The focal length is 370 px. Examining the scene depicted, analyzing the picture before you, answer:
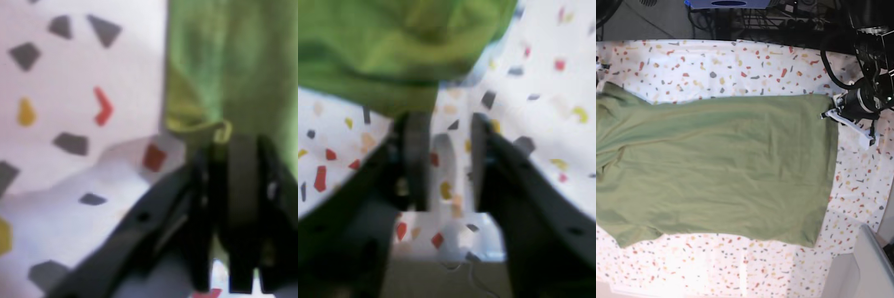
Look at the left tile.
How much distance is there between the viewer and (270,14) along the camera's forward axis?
12.2 centimetres

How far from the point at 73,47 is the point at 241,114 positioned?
5.6cm

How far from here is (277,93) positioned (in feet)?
0.396

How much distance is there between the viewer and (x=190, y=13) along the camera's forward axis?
12.3 cm

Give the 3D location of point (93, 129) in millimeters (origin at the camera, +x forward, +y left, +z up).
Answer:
(130, 17, 6)

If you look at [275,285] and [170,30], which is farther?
[170,30]

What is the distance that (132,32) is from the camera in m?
0.124

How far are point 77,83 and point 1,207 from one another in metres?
0.048

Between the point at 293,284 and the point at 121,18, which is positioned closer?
the point at 293,284

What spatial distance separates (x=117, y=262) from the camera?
0.242 ft

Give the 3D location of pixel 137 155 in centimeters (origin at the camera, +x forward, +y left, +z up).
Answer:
(13.3, 0.3, -0.3)

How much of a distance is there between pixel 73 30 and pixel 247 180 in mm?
70

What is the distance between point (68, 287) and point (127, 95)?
72 millimetres

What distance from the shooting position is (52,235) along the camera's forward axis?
0.136 metres

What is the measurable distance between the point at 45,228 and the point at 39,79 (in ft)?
0.164

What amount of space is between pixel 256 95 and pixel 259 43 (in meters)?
0.018

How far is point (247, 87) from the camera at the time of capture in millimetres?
123

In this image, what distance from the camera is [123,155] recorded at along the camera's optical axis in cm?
13.2

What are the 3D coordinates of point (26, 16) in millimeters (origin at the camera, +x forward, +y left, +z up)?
(121, 34, 38)

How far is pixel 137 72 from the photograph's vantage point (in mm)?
127

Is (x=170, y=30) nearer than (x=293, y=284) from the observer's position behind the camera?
No
